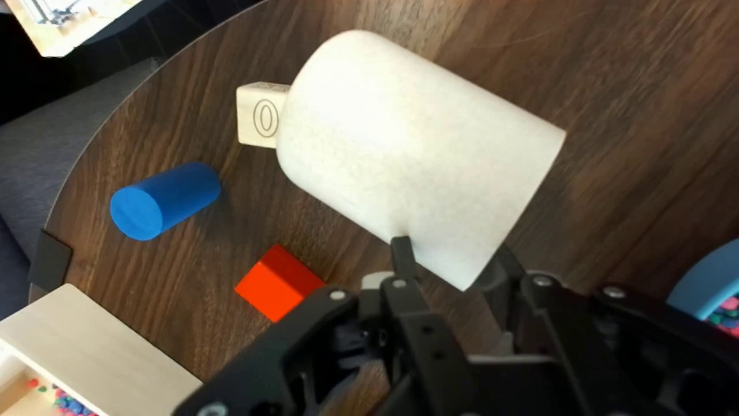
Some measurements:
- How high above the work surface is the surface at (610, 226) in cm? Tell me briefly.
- Its height is 0.0 cm.
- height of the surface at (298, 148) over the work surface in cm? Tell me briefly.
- Its height is 8.4 cm.
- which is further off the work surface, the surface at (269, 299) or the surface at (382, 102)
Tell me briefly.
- The surface at (382, 102) is higher.
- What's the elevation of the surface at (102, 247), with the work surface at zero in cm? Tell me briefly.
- It's 0.0 cm up.
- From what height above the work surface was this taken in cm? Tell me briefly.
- The camera is at 23.7 cm.
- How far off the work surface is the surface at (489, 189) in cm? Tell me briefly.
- Its height is 9.7 cm.
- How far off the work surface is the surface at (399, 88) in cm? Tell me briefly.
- It's 8.2 cm up.
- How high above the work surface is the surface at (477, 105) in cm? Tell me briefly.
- Its height is 8.1 cm.
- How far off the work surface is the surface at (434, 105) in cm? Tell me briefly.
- It's 8.4 cm up.
